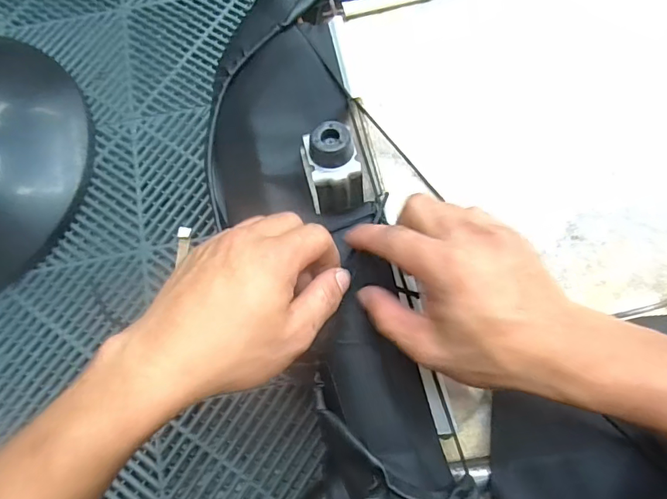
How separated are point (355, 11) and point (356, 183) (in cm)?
16.9

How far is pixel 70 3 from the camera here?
70.9cm

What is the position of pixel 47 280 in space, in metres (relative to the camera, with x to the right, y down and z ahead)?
(-0.367, 0.040, 0.596)

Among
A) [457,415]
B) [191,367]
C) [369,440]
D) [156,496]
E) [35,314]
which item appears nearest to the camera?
[191,367]

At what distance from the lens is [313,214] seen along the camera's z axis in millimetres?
348

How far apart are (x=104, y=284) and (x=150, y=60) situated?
332mm

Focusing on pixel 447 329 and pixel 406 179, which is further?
pixel 406 179

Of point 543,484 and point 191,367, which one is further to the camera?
point 543,484

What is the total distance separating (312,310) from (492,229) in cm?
11.2

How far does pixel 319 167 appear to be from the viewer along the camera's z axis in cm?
32.1

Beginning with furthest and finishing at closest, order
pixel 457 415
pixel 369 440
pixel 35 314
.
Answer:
pixel 35 314 > pixel 457 415 > pixel 369 440

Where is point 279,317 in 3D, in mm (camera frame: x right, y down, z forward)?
(-28, 36, 246)

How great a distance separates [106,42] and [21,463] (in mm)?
658

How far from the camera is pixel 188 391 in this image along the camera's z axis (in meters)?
0.231

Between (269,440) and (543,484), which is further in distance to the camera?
(269,440)

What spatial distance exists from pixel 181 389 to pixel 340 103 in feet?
0.798

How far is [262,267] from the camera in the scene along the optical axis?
24.6cm

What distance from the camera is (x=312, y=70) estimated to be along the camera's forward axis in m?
0.373

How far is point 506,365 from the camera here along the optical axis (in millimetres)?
246

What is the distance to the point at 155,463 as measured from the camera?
0.540 m

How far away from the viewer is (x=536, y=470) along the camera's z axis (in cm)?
30.7

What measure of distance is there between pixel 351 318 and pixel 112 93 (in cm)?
55.1

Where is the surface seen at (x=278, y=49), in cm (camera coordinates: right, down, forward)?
(-4.5, -16.4, 38.0)
